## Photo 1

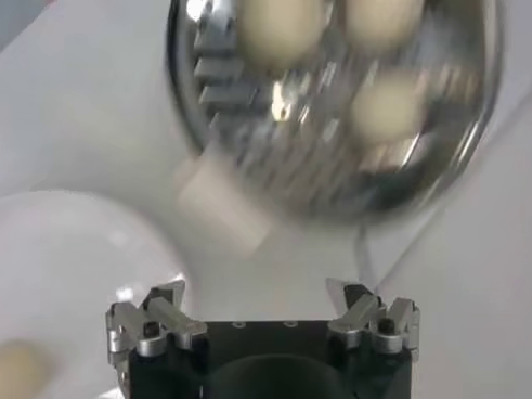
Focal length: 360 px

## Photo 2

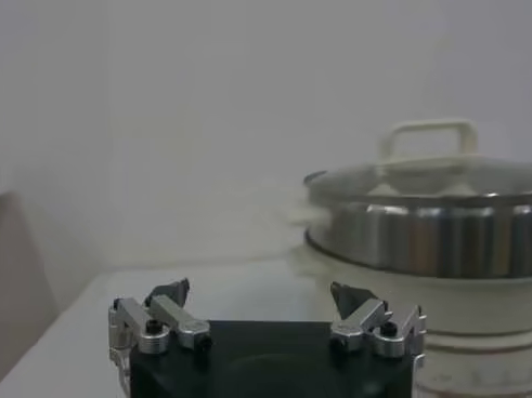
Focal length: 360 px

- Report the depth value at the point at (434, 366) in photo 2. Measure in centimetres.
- 34.2 centimetres
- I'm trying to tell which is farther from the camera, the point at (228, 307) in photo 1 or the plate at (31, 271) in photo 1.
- The point at (228, 307) in photo 1
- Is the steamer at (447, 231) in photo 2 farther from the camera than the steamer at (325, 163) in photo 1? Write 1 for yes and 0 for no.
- 0
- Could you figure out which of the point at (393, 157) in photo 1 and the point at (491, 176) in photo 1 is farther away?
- The point at (491, 176) in photo 1
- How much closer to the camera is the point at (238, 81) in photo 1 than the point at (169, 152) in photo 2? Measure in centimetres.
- 41.2 centimetres
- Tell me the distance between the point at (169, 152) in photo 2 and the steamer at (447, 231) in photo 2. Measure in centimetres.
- 56.7 centimetres
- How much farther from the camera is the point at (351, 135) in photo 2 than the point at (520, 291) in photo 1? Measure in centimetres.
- 17.3 centimetres
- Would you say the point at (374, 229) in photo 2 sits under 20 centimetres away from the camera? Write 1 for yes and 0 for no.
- 0
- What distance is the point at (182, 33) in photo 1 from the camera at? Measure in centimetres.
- 29.7 centimetres
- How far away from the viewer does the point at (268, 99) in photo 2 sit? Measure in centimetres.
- 73.4 centimetres
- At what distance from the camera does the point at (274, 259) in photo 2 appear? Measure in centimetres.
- 78.8 centimetres
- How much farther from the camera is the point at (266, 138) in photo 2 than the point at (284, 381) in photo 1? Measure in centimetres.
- 61.9 centimetres
